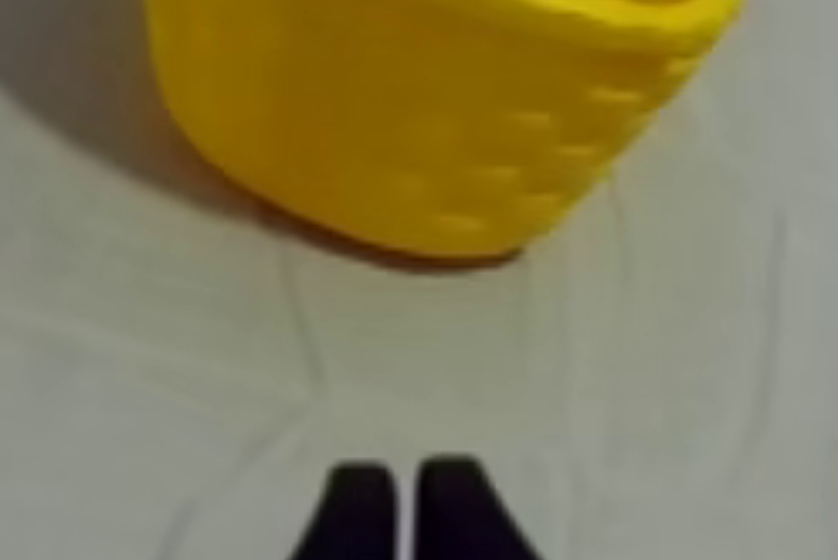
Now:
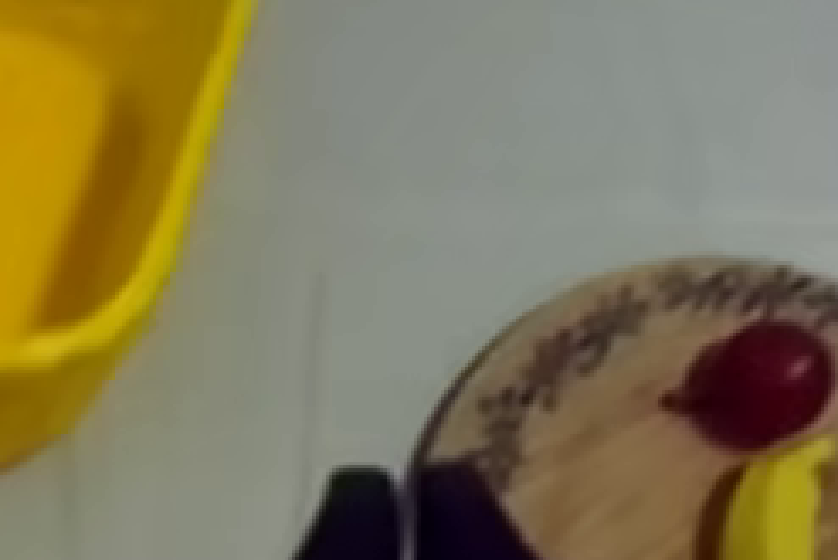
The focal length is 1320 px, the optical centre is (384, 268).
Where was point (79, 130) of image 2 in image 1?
hidden
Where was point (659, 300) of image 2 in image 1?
out of view
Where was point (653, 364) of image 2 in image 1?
out of view
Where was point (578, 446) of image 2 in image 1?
out of view
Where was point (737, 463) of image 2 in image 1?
out of view
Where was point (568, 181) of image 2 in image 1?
out of view
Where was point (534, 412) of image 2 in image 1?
out of view
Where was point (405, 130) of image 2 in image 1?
out of view
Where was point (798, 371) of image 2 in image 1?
out of view
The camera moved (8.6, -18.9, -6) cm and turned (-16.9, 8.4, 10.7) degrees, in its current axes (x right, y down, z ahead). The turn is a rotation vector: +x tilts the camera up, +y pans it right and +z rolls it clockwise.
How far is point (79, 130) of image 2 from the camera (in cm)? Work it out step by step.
In image 1: hidden, so can't triangulate
Depth by eye ~ 53.9 cm
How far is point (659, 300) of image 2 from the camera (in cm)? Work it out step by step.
In image 1: out of view, so can't triangulate
Depth by eye ~ 55.8 cm
